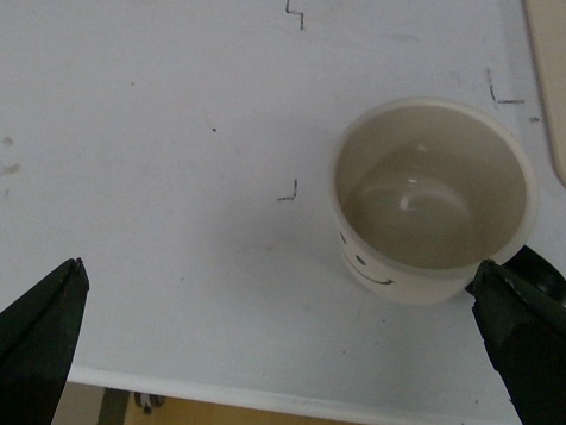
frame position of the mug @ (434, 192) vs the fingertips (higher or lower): higher
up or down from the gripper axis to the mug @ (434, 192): down
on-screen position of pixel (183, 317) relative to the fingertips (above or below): below
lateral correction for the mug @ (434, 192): right
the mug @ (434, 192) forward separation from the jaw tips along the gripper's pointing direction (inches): 7.2
